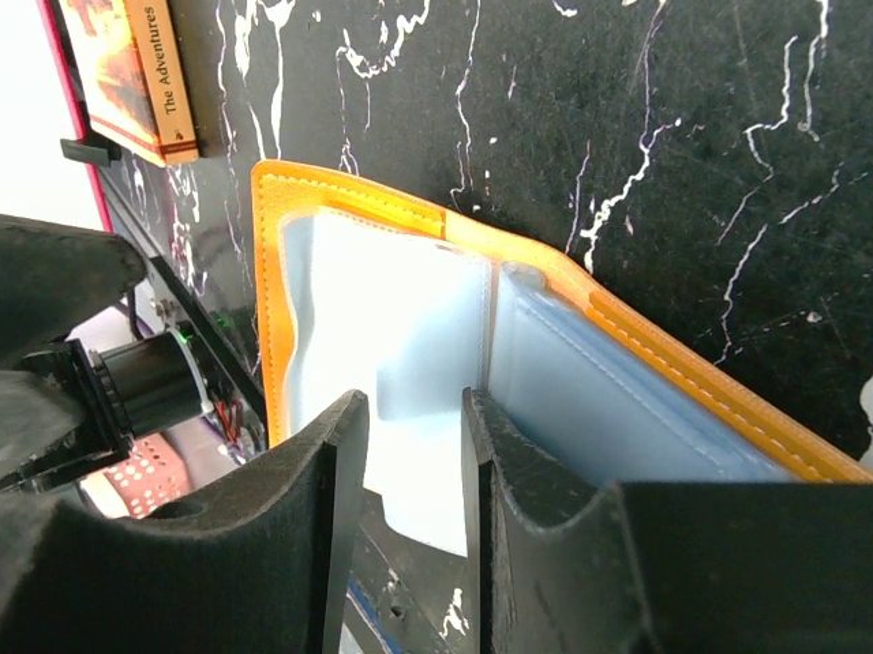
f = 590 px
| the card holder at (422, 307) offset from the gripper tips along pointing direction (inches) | 0.5 |
